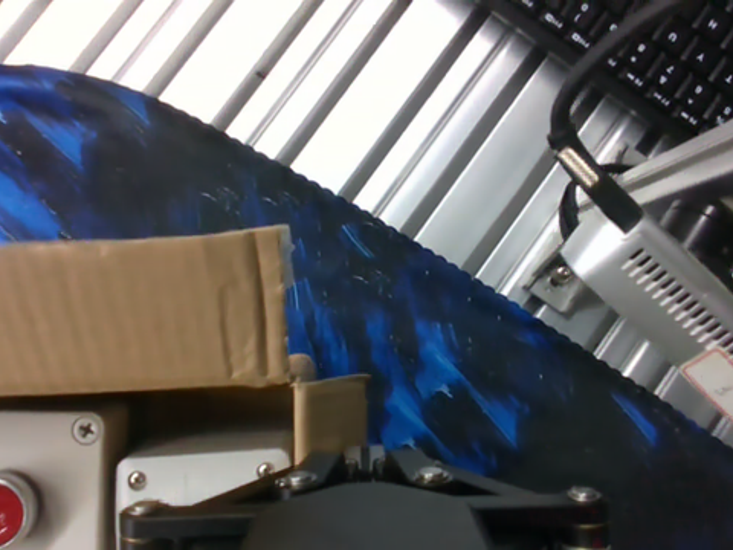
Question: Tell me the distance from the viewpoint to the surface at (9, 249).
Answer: The surface at (9, 249) sits about 8.1 inches away.

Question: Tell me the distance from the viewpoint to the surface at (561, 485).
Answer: The surface at (561, 485) sits about 14.7 inches away.

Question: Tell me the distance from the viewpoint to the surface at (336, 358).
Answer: The surface at (336, 358) sits about 14.8 inches away.

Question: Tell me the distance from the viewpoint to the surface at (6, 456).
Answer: The surface at (6, 456) sits about 11.1 inches away.

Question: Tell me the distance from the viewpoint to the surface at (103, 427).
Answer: The surface at (103, 427) sits about 11.3 inches away.

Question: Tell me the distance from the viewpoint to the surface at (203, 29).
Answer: The surface at (203, 29) sits about 15.3 inches away.

